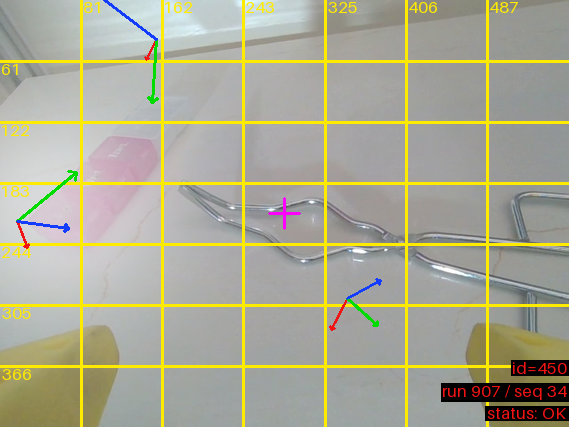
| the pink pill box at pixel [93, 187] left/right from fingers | Left by 128 millimeters. |
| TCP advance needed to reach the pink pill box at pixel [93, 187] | 143 millimeters. |
